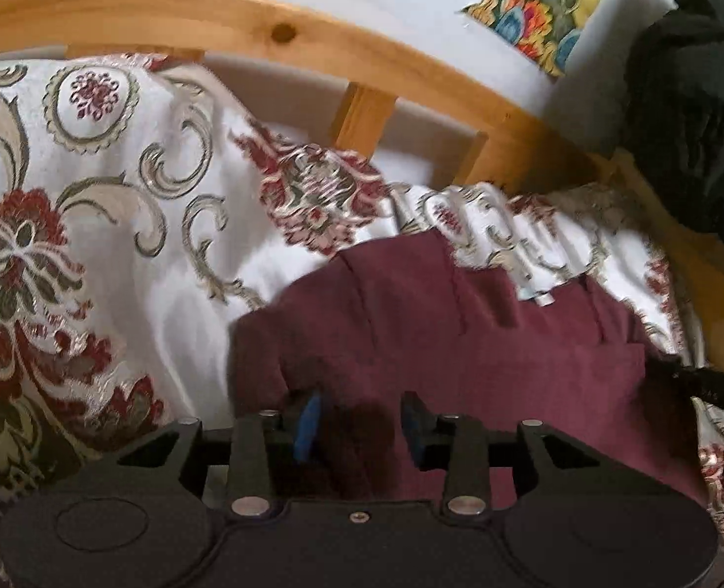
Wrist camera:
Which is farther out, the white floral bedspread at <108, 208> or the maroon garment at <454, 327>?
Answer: The maroon garment
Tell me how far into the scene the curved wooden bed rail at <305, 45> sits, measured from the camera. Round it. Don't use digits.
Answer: Twenty-six centimetres
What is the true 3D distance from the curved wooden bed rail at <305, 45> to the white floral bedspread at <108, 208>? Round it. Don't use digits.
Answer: Twenty-one centimetres
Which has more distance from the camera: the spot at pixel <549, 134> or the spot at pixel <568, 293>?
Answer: The spot at pixel <549, 134>
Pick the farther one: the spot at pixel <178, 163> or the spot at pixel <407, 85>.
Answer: The spot at pixel <407, 85>
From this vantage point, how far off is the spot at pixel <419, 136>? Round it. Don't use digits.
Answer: Forty-two centimetres
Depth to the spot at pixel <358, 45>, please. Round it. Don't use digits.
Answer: Twenty-eight centimetres
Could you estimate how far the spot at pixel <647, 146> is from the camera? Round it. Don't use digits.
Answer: Thirty-one centimetres
